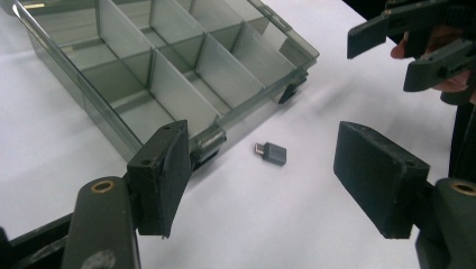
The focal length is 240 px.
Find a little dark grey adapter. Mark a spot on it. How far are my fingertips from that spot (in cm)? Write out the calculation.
Where the fingertips would meet: at (259, 139), depth ≈ 11.2 cm
Little dark grey adapter: at (272, 151), depth ≈ 19.4 cm
Forward = object depth - fingertip depth = 19.4 - 11.2 = 8.2 cm
Right of the fingertips ≈ 1.7 cm
Down from the fingertips ≈ 1.2 cm
Distance = sqrt(forward^2 + right^2 + down^2) = sqrt(8.2^2 + 1.7^2 + 1.2^2) = 8.5 cm
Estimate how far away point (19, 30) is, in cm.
17.3
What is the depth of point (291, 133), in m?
0.225
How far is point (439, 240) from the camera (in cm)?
5.3
